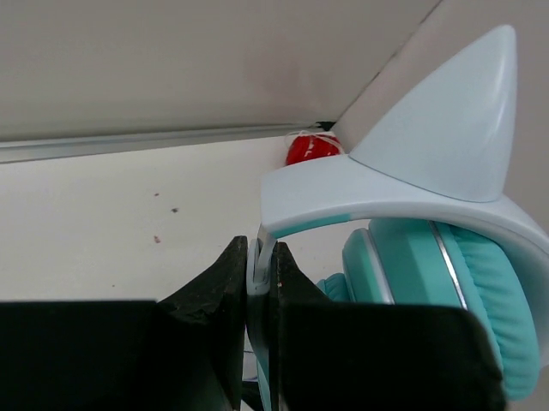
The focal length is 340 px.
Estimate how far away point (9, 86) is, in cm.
48.7
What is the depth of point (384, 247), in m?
0.119
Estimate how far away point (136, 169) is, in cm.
65.4
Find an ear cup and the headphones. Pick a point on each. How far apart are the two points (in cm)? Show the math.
Ear cup: at (489, 280), depth ≈ 10.1 cm
Headphones: at (447, 241), depth ≈ 10.6 cm
Offset in the image plane ≈ 1.6 cm
Depth offset = 10.6 - 10.1 = 0.5 cm
Straight-line distance = √(offset in the image plane² + depth offset²) = √(1.6² + 0.5²) = 1.7 cm
